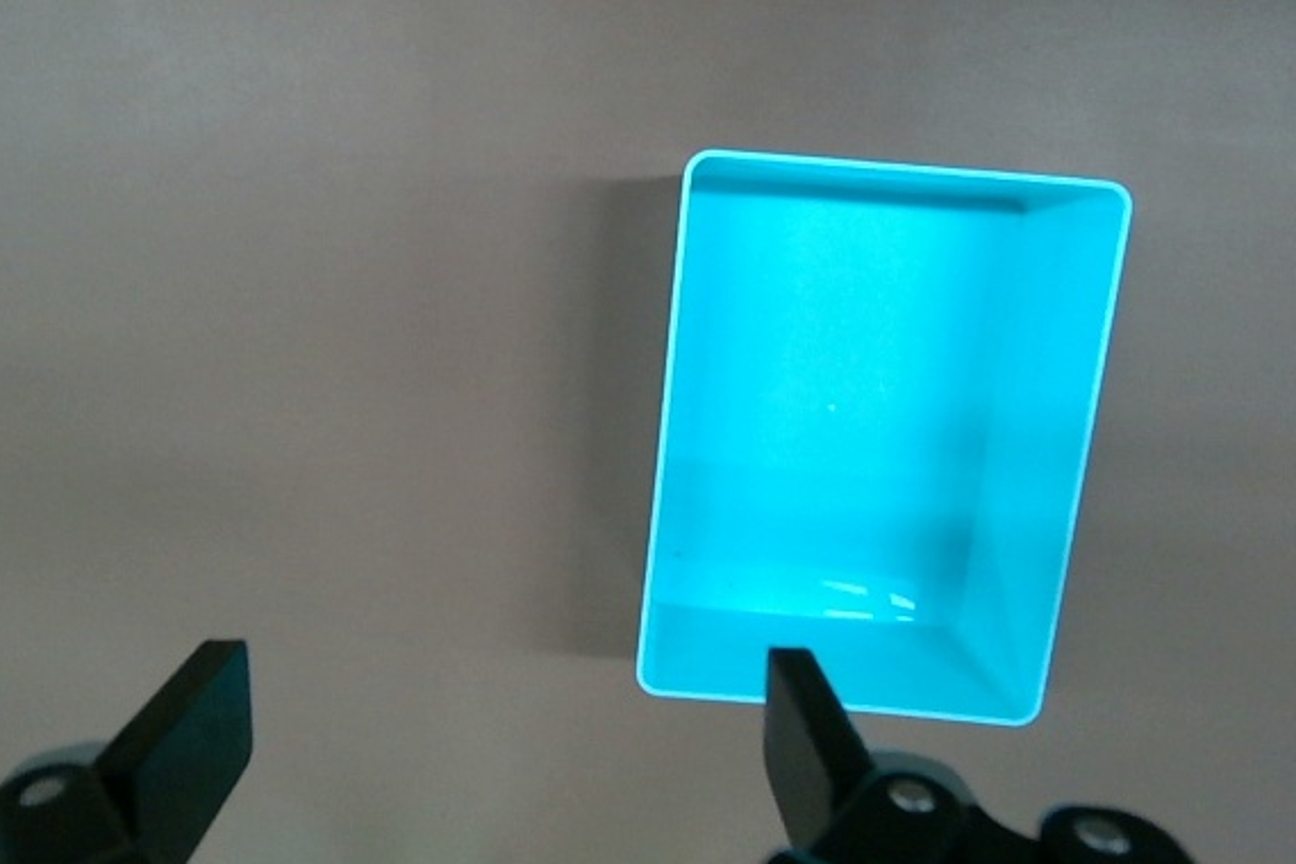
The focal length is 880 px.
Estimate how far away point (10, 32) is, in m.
0.54
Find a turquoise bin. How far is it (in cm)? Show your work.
Location: (890, 328)
Edges: (662, 417), (1086, 457)
Size in the image = sqrt((1086 - 662)**2 + (457 - 417)**2) = 426 px
True size ~ 24.1 cm
Distance from the camera = focal length * true size / size in the image = 880 * 24.1 / 426 = 49.8 cm
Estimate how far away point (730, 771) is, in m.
0.60
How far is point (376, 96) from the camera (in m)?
0.54
